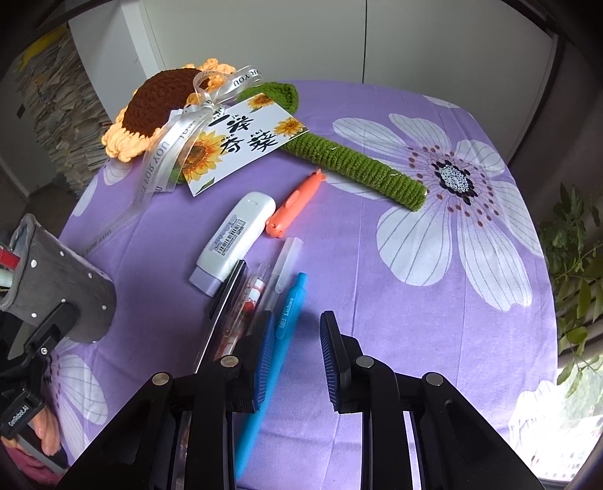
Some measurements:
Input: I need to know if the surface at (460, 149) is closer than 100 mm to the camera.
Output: No
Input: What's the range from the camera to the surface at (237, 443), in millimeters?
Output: 94 mm
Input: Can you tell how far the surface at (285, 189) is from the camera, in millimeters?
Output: 181 mm
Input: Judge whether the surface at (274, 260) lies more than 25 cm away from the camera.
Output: No
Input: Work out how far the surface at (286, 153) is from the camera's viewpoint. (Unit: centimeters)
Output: 20.2 cm
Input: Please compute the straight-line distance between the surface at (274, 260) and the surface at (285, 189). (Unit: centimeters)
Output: 6.3 cm
